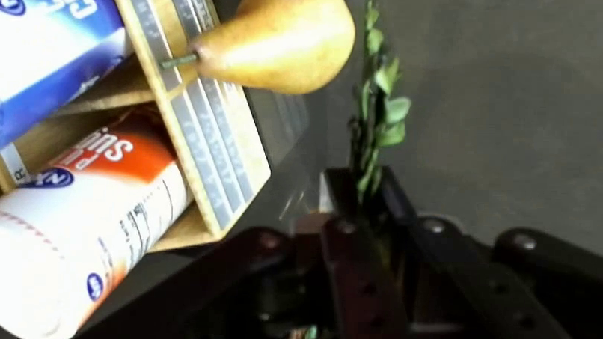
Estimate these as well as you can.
The photo places the surface at (457, 29) at a depth of 12.4 inches.
The surface at (532, 173) appears at a camera distance of 13.5 inches.
The distance separating the surface at (289, 28) and the surface at (161, 90) is roughly 3.1 inches.
